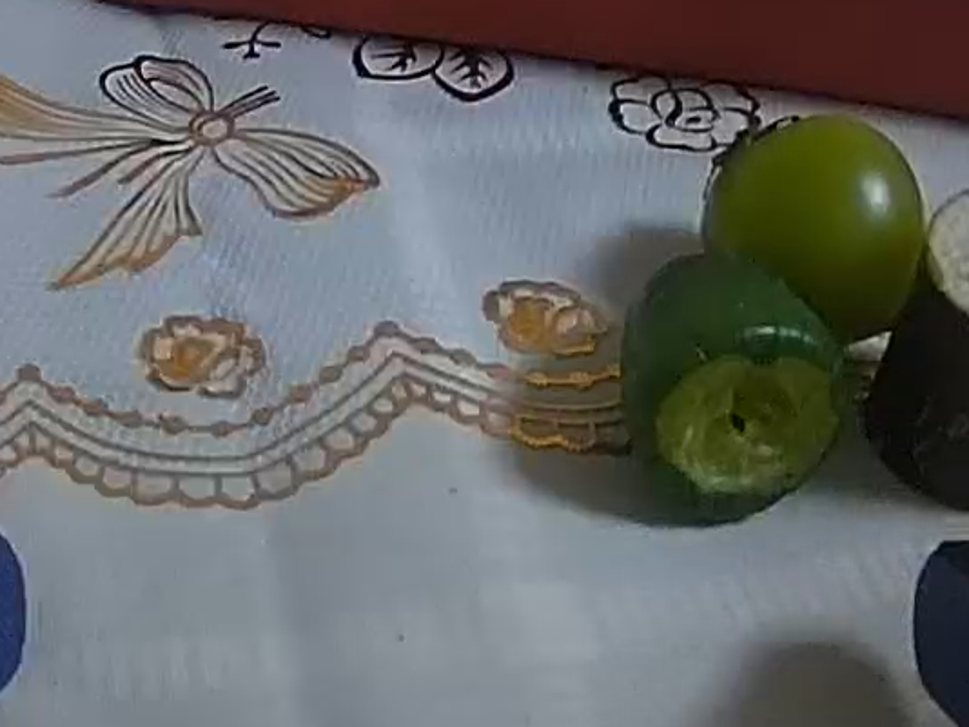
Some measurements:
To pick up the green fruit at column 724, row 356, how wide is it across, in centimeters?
2.8 cm
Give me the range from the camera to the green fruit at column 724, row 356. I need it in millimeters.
162 mm
